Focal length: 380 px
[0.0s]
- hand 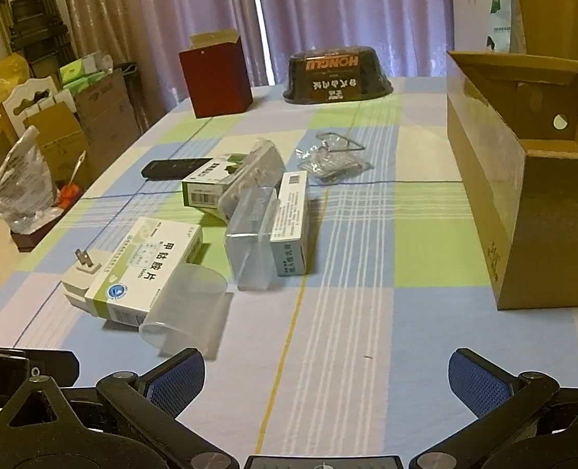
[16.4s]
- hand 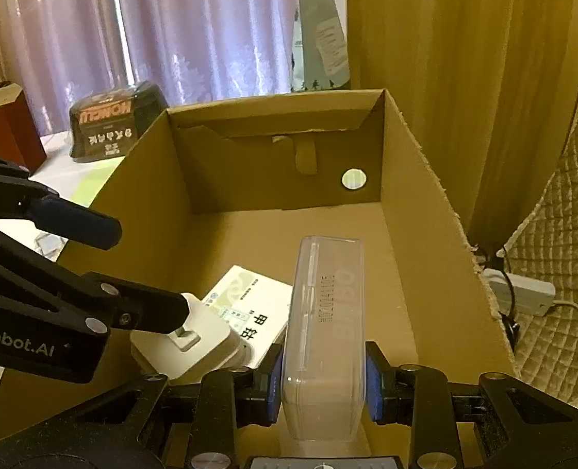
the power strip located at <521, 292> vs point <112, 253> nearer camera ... point <112, 253>
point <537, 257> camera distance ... 26.5 inches
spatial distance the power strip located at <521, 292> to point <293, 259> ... 19.6 inches
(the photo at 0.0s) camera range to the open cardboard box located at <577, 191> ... 7.3 inches
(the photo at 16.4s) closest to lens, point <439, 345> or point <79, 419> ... point <79, 419>
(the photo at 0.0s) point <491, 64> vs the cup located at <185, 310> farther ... point <491, 64>
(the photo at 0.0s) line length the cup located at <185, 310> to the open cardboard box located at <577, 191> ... 11.0 inches
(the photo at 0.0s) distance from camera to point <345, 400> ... 8.9 inches
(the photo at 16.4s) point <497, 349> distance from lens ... 4.9 inches
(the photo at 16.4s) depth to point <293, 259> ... 13.9 inches
